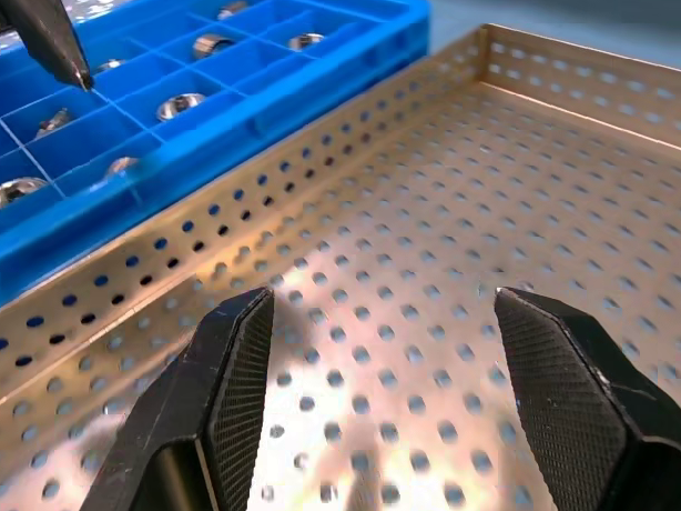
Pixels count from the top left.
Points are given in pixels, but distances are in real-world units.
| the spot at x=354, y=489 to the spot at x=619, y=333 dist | 4.7 inches. |
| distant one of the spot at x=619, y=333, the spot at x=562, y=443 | The spot at x=619, y=333. |
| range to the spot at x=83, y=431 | 6.8 inches. |
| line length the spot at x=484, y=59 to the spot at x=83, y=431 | 12.4 inches. |
